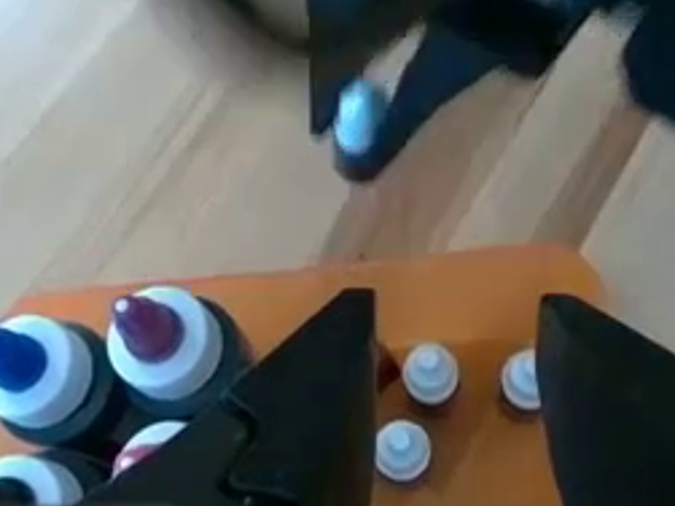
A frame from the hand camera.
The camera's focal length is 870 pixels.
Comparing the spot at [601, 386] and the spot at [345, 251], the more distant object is the spot at [345, 251].
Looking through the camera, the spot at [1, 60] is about 40 cm away.
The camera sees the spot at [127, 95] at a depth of 38 cm.
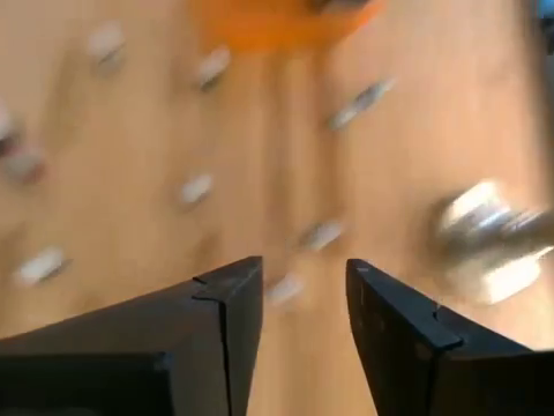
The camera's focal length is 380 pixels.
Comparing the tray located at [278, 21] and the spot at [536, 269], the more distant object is the spot at [536, 269].
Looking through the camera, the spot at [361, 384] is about 38 cm away.
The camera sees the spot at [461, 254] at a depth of 39 cm.
